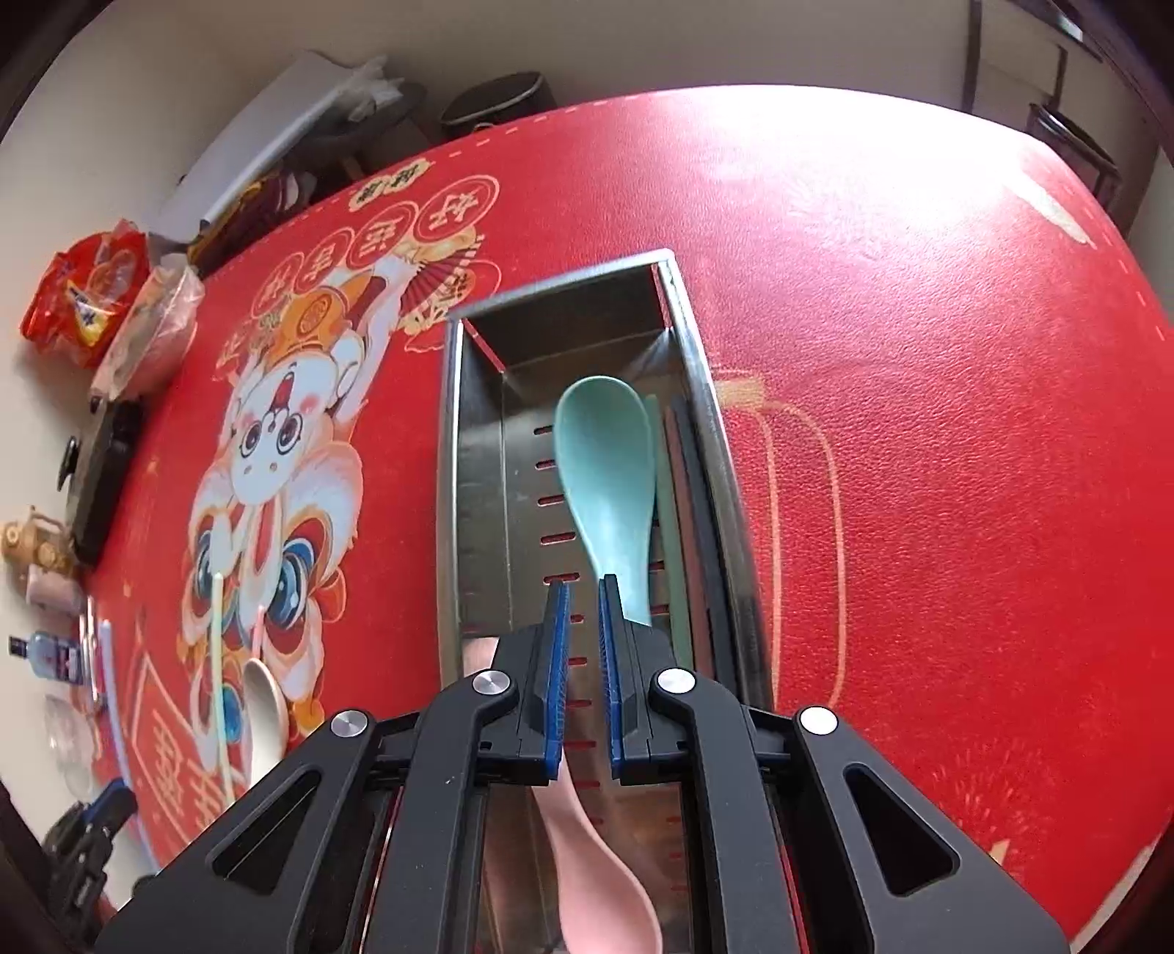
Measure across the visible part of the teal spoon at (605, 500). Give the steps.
Actual size ≈ 3.2 cm
Endpoints: (566, 503), (655, 498)
Size in the image = √((655 − 566)² + (503 − 498)²) = 89 px
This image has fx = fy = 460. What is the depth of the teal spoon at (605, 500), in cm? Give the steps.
Depth = focal length × actual size ÷ size in the image = 460 × 3.2 ÷ 89 = 16.5 cm
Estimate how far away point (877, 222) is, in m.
0.18
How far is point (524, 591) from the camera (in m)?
0.17
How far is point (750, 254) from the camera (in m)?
0.19
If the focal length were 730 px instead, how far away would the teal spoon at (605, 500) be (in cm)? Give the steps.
Depth = focal length × actual size ÷ size in the image = 730 × 3.2 ÷ 89 = 26.2 cm
